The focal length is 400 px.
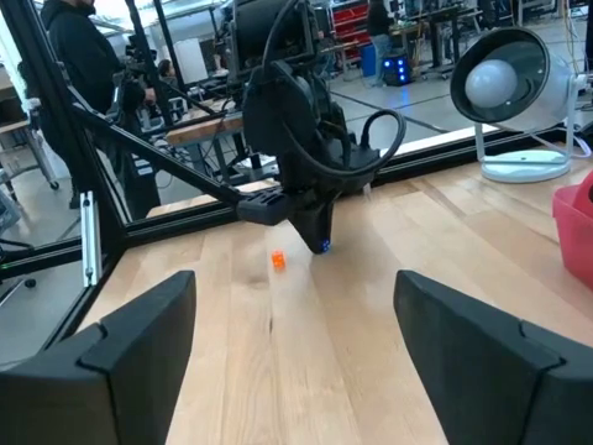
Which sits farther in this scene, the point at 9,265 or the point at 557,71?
the point at 9,265

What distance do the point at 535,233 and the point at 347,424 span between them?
292 millimetres

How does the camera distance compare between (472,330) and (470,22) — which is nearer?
(472,330)

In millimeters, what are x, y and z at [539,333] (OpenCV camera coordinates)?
(42, 19, 74)

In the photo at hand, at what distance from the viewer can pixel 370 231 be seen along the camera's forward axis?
0.512 m

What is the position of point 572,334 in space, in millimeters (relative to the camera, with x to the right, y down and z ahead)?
(196, 80, 302)

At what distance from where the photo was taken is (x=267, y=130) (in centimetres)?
35.8

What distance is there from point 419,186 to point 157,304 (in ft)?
1.878

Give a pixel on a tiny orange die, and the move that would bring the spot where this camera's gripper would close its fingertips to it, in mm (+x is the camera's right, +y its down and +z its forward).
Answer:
(277,260), offset (-25, 27, 373)

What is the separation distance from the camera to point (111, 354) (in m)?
0.061

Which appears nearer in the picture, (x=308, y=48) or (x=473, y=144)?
(x=308, y=48)

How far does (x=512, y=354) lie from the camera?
68 mm

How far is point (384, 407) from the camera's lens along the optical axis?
27.6 cm

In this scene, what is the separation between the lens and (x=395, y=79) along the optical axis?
5601mm

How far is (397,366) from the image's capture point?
12.05 inches

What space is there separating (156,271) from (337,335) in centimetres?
29.7

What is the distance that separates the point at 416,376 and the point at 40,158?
5108 mm

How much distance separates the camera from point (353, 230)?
52.5 centimetres
